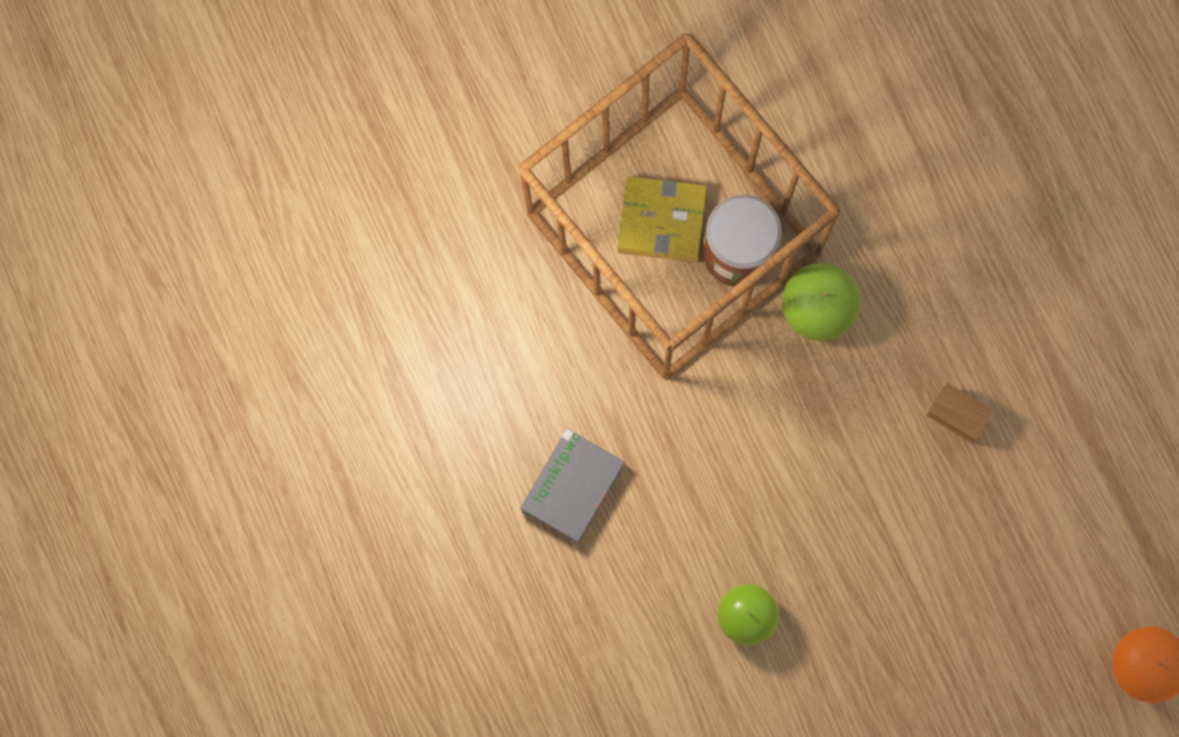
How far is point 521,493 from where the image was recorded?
2239 mm

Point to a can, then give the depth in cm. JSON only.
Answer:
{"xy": [740, 238], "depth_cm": 216.2}

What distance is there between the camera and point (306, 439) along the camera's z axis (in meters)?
2.251

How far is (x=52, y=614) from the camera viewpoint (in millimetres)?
2229

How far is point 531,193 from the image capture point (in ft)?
7.494

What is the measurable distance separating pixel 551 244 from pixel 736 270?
209 millimetres

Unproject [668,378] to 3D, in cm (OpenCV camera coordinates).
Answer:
(8.0, 1.0, 225.0)

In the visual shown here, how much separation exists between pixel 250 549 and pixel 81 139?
466 mm

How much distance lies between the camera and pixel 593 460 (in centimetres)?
221.4

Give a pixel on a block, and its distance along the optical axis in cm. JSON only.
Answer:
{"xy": [959, 413], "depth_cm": 221.3}

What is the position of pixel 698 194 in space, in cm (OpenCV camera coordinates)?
(11.2, -17.7, 225.4)

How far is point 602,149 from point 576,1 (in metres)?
0.165

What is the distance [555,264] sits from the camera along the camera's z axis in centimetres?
227.3

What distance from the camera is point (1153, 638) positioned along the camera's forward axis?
2.148 m

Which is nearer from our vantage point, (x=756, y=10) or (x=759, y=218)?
(x=759, y=218)

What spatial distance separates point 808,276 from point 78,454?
76.3cm

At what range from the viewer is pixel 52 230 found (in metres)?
2.286
